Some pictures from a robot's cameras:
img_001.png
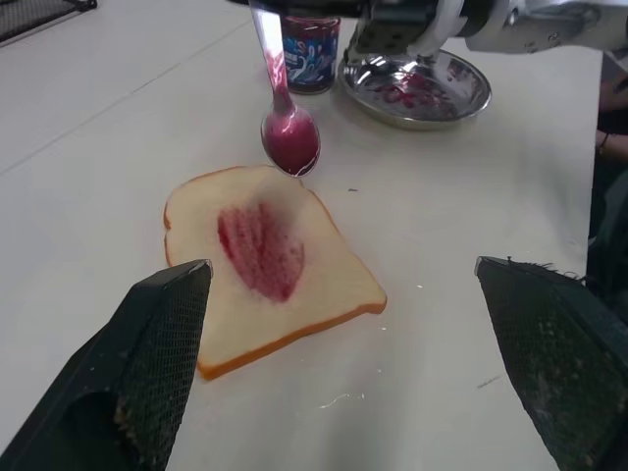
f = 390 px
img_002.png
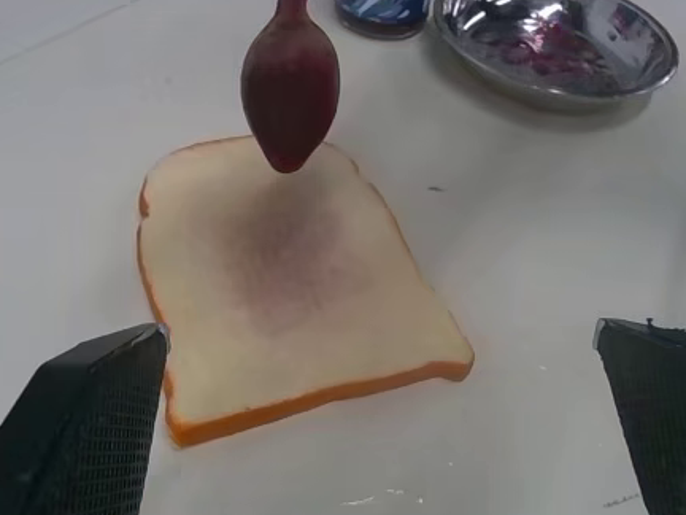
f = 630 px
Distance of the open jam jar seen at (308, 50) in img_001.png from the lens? Roughly 13.2 inches.
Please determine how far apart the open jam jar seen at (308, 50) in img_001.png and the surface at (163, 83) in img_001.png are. Best guess: 5.8 inches.
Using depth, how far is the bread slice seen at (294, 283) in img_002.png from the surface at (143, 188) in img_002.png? Close to 3.3 inches.
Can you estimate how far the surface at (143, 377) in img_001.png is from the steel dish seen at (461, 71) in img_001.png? I get 15.9 inches.
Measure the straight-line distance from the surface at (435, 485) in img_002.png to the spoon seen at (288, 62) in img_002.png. Around 5.5 inches.
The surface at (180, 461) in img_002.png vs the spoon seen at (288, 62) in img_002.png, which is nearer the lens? The spoon seen at (288, 62) in img_002.png is nearer.
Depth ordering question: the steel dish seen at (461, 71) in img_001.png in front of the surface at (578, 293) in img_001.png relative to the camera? No.
